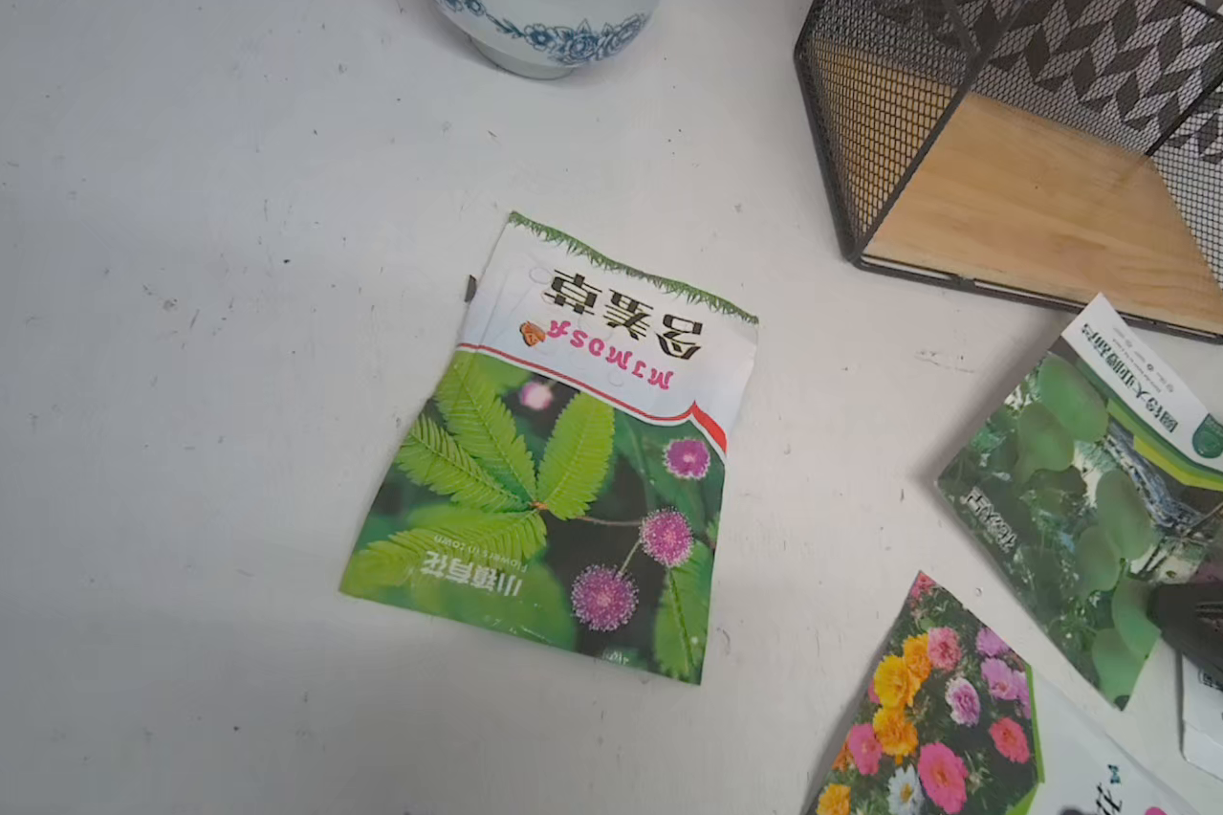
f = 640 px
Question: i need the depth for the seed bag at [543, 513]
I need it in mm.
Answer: 206 mm

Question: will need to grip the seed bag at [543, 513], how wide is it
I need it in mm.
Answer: 105 mm

